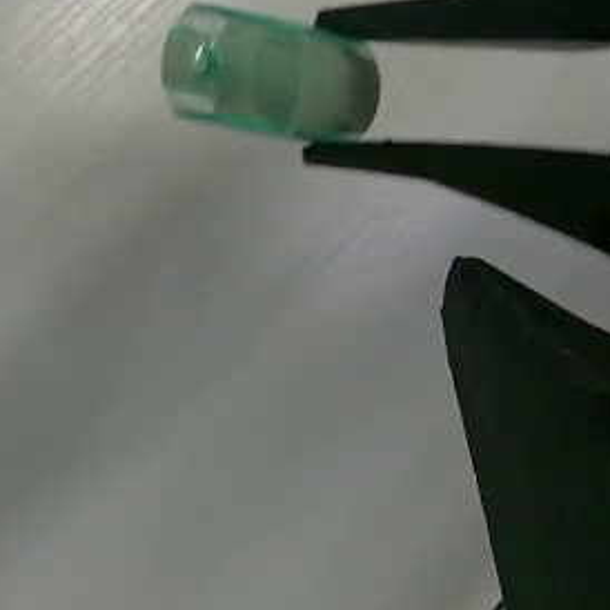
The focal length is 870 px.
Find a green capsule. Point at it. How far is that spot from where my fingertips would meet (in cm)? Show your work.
Where the fingertips would meet: pixel (203, 274), depth ≈ 14.9 cm
Green capsule: pixel (239, 67), depth ≈ 15.9 cm
Forward = object depth - fingertip depth = 15.9 - 14.9 = 1.0 cm
Right of the fingertips ≈ 0.6 cm
Down from the fingertips ≈ -3.7 cm
Total distance = √(forward² + right² + down²) = √(1.0² + 0.6² + (-3.7)²) = 3.9 cm
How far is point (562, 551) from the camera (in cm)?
9.7
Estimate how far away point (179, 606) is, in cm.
37.6
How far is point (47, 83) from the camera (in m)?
0.347
